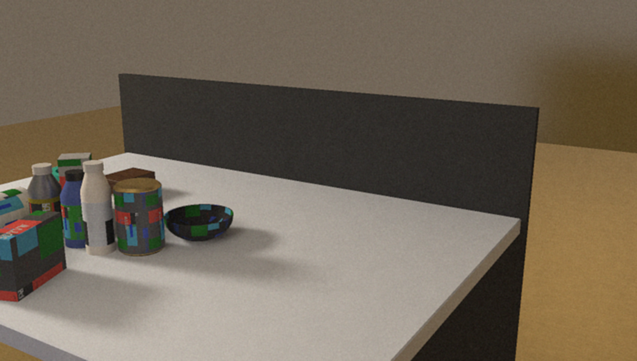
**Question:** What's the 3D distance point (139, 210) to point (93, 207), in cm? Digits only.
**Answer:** 7.2

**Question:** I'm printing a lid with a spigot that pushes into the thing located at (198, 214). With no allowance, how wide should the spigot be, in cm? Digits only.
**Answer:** 11.2

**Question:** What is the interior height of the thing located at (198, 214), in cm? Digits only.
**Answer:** 3.6

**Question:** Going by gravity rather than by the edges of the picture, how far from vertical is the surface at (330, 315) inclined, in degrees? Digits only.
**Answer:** 90

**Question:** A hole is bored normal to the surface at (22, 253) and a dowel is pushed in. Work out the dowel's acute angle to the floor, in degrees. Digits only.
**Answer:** 0

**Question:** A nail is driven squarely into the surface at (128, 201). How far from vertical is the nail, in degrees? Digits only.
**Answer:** 90

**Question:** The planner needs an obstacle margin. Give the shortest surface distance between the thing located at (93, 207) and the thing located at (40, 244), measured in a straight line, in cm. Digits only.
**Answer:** 5.4

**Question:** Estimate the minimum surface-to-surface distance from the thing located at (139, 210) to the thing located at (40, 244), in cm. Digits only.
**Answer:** 8.4

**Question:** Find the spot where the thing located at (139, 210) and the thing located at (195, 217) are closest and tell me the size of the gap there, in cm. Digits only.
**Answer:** 0.7

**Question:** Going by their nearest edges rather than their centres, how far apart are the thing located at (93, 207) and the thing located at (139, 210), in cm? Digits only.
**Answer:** 0.4

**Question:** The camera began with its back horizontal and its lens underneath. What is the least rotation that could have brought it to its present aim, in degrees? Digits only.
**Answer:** 74

